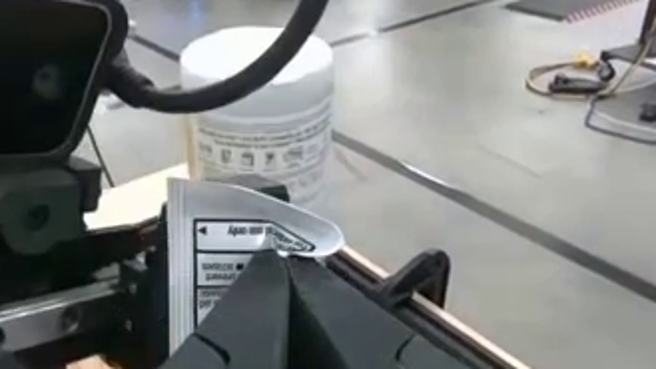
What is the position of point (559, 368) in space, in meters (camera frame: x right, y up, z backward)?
(0.560, -0.452, -1.723)

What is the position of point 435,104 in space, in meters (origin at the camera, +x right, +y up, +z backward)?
(0.487, 0.373, -3.135)

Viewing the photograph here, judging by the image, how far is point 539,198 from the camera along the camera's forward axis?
2.433 metres

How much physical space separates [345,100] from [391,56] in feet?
2.135

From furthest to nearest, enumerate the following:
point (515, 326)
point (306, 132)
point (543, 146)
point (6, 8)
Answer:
point (543, 146)
point (515, 326)
point (306, 132)
point (6, 8)

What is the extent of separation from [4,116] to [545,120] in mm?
3040

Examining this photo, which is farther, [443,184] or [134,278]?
[443,184]

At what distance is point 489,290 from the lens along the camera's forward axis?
1.977m

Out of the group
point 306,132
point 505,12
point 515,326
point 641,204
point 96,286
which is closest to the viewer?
point 96,286

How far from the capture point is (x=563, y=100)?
10.467ft

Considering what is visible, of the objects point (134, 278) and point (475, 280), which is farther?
point (475, 280)

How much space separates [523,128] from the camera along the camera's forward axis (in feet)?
9.626

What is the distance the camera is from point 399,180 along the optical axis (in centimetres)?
251.6

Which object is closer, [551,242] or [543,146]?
[551,242]

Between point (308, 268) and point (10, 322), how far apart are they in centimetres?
7.4

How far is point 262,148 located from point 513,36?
3756mm

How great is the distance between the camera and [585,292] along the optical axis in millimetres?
1990

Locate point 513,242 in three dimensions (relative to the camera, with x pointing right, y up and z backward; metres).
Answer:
(0.578, -0.183, -2.194)

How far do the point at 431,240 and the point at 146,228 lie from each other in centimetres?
206.0

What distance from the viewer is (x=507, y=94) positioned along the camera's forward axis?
323.0cm

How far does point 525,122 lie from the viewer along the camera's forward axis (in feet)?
9.755

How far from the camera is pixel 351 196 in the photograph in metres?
2.409

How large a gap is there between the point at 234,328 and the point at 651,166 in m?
2.853
